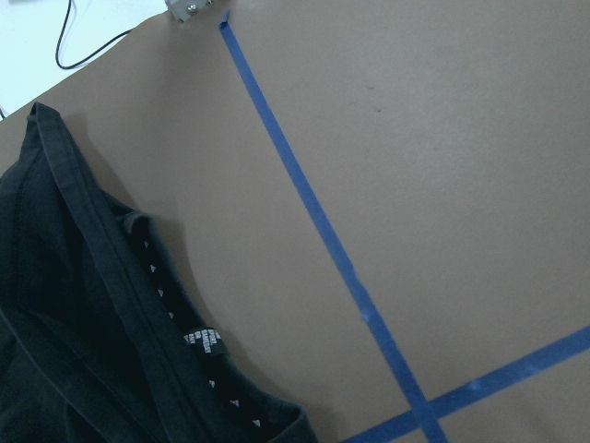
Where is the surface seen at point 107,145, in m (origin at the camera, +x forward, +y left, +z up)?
(0.381, 0.169, 0.067)

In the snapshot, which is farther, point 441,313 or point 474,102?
point 474,102

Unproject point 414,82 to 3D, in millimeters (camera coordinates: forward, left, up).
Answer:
(306, -85, 99)

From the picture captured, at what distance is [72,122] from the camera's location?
0.405m

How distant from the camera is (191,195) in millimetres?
333

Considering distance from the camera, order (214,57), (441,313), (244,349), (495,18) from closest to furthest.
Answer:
1. (441,313)
2. (244,349)
3. (495,18)
4. (214,57)

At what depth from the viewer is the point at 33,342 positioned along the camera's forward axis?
0.970 feet

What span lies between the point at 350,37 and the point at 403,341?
233mm

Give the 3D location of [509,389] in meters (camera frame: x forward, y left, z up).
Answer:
(0.225, -0.113, -0.089)

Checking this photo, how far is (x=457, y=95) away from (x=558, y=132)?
67 millimetres

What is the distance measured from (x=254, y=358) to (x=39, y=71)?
0.581m

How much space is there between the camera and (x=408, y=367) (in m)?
0.244

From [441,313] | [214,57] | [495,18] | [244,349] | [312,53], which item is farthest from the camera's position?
[214,57]

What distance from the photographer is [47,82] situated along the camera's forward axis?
0.608 m

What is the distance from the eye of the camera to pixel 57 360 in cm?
28.7

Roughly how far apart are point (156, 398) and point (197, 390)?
0.032 m

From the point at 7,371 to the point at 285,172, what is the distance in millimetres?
267

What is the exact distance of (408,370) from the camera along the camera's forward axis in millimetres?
244

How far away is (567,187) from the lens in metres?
0.251

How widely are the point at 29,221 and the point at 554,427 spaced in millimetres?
385

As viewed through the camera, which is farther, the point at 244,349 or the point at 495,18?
the point at 495,18

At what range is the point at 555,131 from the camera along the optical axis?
26.4 cm

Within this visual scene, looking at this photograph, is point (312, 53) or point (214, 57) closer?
point (312, 53)
